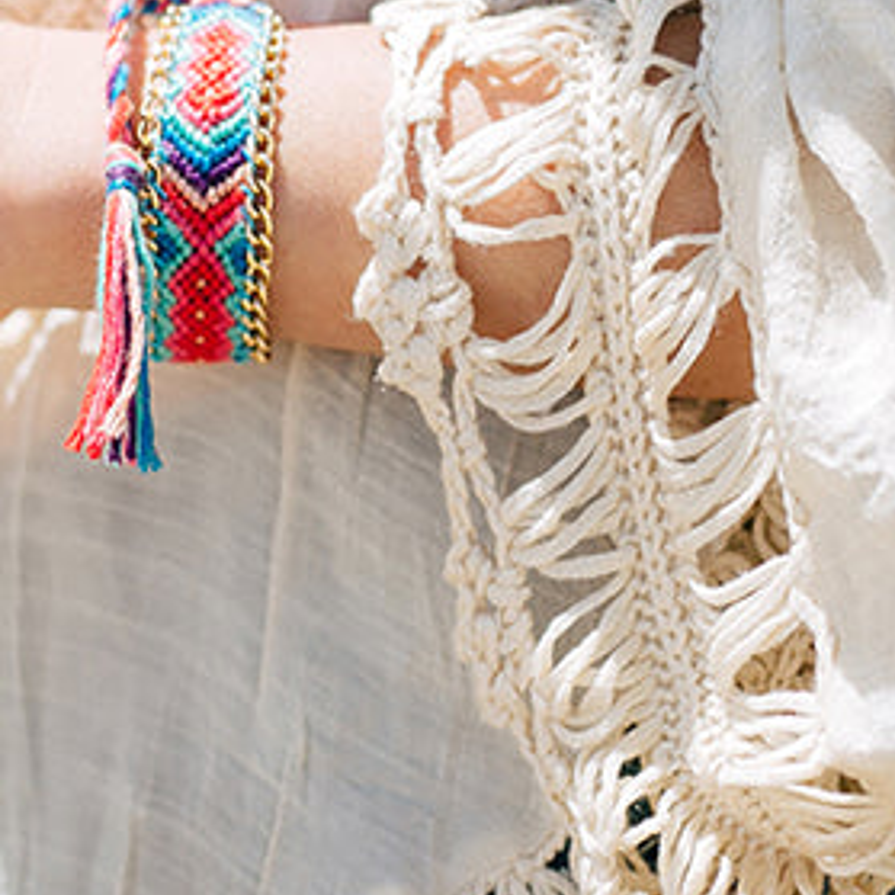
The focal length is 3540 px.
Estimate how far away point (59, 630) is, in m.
0.703
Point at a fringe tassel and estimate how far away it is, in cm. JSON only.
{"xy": [123, 328], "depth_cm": 62.0}
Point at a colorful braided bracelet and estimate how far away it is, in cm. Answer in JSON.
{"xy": [229, 152], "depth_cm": 62.9}
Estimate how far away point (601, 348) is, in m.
0.620
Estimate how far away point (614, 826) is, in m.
0.611
